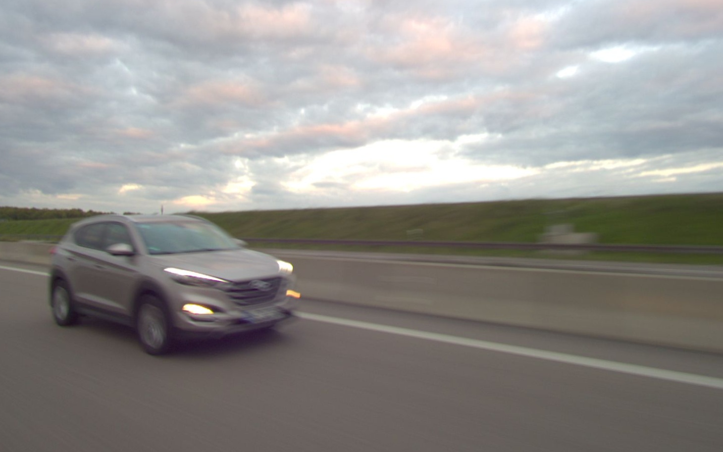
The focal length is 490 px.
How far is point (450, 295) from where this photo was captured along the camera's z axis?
774 cm

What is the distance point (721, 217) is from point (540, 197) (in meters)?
9.70

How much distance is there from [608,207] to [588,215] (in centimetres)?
125

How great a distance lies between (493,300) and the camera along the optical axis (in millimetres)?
7354

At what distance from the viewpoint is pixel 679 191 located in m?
28.4

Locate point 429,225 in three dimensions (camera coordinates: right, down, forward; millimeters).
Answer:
(4712, -44, 35059)

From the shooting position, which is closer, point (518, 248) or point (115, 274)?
point (115, 274)

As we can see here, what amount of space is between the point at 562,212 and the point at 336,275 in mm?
24984

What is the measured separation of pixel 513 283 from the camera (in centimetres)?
719

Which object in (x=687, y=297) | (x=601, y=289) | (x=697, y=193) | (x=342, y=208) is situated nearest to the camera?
(x=687, y=297)

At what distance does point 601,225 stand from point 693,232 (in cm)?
429

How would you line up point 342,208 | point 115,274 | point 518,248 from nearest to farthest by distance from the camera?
point 115,274 < point 518,248 < point 342,208

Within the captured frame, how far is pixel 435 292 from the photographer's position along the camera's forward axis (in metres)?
7.95

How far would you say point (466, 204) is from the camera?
3664 cm

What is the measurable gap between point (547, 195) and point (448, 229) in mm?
6593

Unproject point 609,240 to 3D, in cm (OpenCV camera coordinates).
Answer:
(1278, 74, 2649)

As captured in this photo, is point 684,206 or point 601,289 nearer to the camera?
point 601,289

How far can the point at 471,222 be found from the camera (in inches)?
1314

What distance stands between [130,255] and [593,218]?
26.4 meters

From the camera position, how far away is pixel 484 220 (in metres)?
33.1

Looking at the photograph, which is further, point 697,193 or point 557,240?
point 697,193

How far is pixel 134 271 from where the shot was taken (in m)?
8.41

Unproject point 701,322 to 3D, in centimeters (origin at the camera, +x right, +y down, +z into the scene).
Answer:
(381, 106, 584)
